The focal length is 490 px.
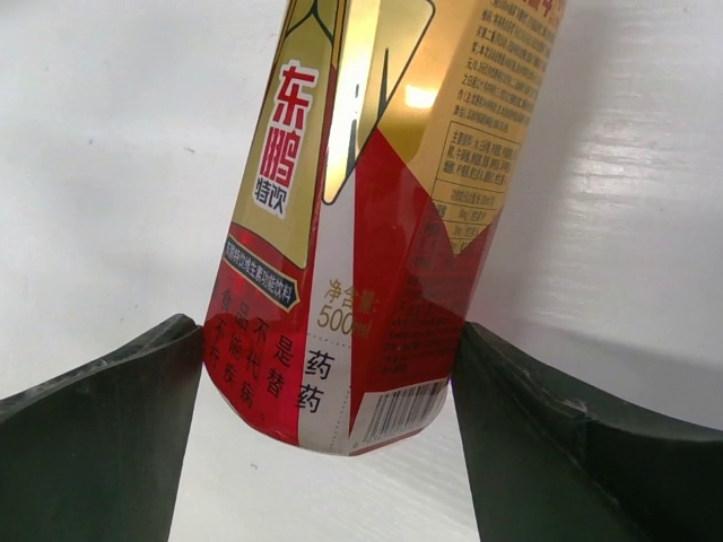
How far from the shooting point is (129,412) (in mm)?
92

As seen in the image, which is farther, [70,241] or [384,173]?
[70,241]

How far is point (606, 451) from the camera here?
65 millimetres

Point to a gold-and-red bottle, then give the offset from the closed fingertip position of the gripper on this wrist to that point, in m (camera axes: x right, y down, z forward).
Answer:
(367, 192), offset (0.012, -0.034, -0.044)

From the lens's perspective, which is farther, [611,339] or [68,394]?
[611,339]

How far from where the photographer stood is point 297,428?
116 millimetres

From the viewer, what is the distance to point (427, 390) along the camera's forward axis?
128 mm

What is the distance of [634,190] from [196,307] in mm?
211

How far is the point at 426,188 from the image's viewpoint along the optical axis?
0.349ft

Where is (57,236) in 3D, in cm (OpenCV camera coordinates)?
(-21.1, -2.4, 32.4)

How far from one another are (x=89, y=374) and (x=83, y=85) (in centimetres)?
27.5

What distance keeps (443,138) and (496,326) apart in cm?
10.1

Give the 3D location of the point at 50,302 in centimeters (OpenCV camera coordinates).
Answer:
(-22.4, 2.2, 33.6)

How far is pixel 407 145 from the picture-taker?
10.3 cm

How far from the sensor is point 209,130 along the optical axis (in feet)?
0.812

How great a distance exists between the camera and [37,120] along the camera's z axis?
0.324 meters

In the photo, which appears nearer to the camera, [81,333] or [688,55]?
[688,55]

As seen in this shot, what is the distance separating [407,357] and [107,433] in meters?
0.067
